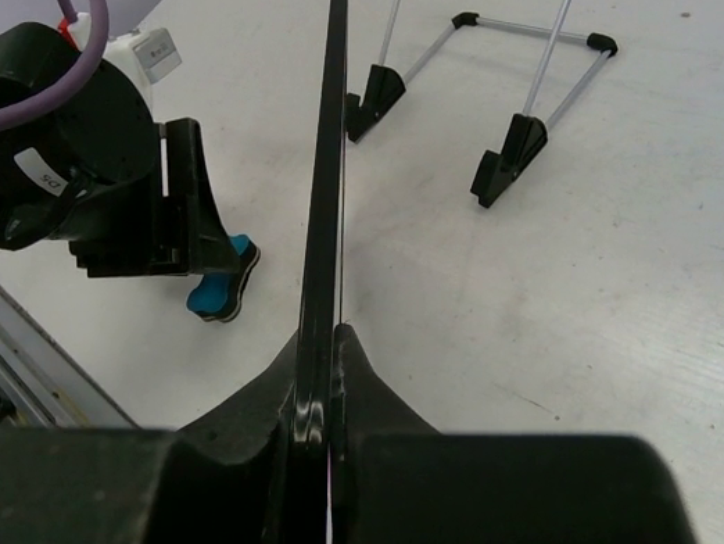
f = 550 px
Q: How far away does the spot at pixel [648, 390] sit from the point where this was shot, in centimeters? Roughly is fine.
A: 29 cm.
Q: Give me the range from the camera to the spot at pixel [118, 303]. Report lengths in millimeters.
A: 488 mm.
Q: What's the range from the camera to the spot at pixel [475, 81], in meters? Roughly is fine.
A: 0.46 m.
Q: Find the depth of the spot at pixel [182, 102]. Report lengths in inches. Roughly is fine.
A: 25 in.
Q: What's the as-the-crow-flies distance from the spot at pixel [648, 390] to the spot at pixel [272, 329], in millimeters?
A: 249 mm.
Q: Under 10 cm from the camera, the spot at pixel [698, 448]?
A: No.
